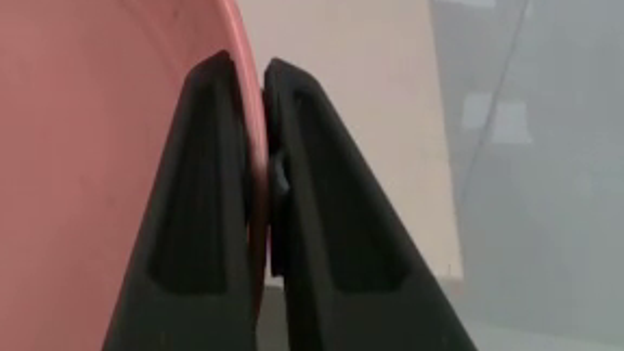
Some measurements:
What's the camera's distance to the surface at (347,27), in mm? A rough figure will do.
approx. 559 mm

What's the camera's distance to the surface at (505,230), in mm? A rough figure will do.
approx. 1156 mm

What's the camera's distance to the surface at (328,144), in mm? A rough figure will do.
approx. 99 mm

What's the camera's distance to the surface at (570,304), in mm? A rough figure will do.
approx. 1259 mm

